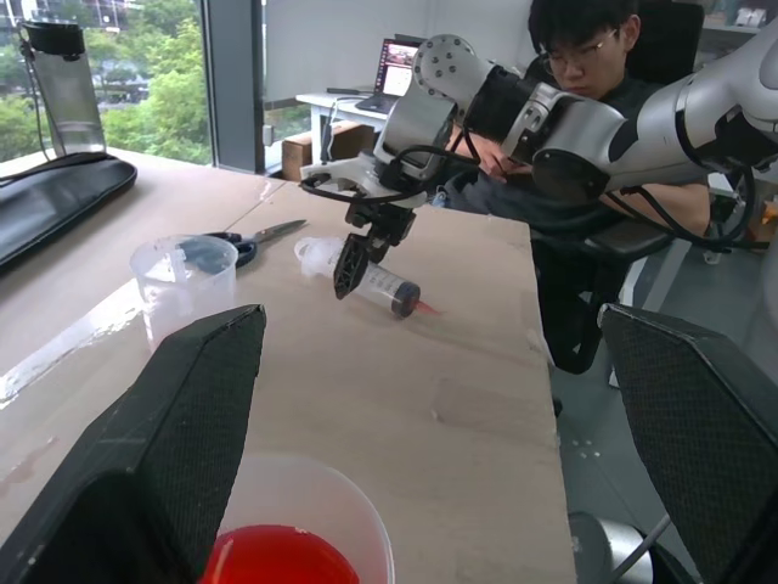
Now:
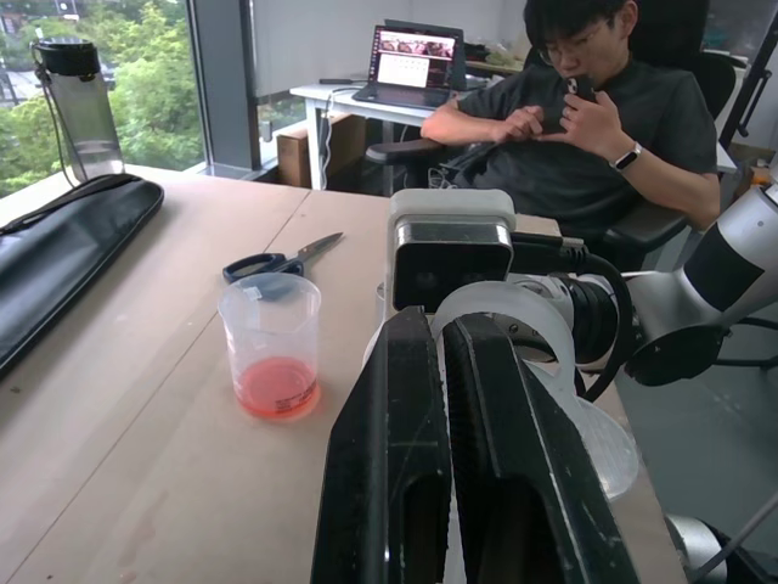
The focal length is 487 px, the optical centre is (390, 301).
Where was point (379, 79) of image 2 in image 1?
[385, 90]
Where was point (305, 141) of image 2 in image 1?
[309, 147]
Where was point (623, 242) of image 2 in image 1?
[602, 253]
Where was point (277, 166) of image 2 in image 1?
[281, 170]
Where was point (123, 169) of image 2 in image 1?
[103, 150]
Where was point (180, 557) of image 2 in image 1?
hidden
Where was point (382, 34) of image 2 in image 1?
[390, 47]
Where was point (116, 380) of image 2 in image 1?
[37, 333]
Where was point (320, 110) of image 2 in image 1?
[324, 117]
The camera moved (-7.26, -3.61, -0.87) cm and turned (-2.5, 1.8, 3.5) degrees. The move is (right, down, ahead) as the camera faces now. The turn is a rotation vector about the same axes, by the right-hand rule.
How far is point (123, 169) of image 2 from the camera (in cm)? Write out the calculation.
Same point in image 1: (103, 150)
Lens distortion: small
Without the rotation = (103, 150) rotated by (2.5, -1.8, -3.5) degrees = (68, 142)
Shift in x = 68 - 123 = -55 px
Pixels from centre = 68 - 390 = -322 px
Depth = (focal length × move right - pixels from centre × move ahead) / shift = (487 × (-7.26) - (-322) × (-0.87)) / (-55) = (-3535.62 - 280.14) / (-55) = -3815.76 / (-55) = 69.4 cm
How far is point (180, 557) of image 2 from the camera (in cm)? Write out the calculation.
Same point in image 1: hidden, so can't triangulate
Depth ≈ 27.2 cm
